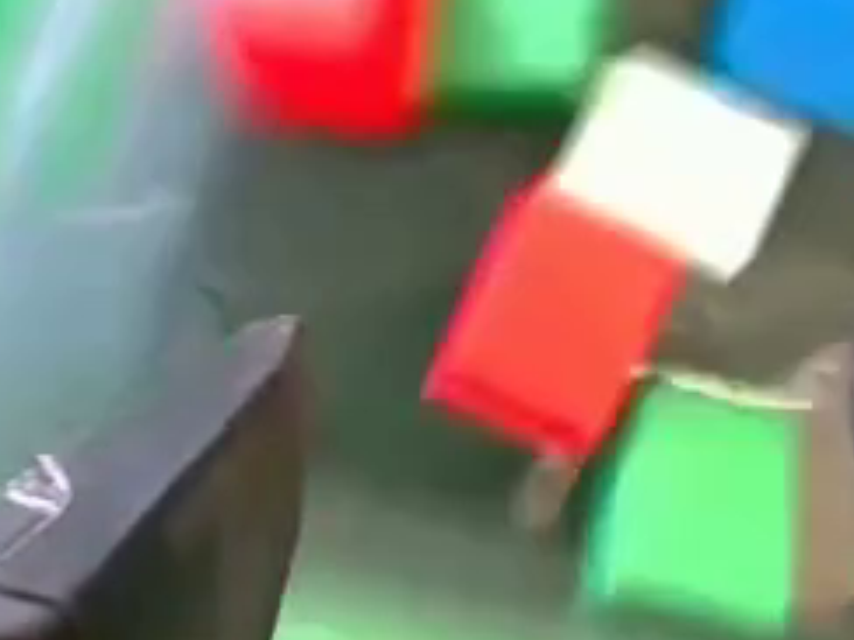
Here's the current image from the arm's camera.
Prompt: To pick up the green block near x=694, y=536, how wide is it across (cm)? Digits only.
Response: 3.5

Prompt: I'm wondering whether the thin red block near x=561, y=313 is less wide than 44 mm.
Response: yes

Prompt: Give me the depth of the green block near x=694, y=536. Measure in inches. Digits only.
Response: 7.7

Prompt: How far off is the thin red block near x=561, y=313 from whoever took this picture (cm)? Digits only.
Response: 19.5

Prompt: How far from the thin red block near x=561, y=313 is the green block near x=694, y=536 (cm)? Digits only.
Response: 4.5

